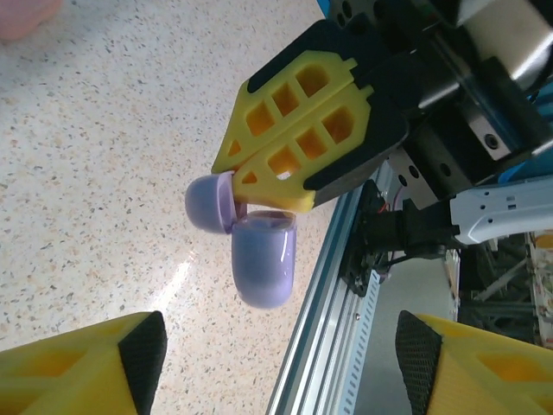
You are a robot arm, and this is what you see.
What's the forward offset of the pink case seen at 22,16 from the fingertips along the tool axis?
~16.5 cm
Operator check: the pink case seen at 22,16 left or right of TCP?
left
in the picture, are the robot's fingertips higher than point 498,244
no
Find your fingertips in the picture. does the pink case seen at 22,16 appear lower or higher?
higher
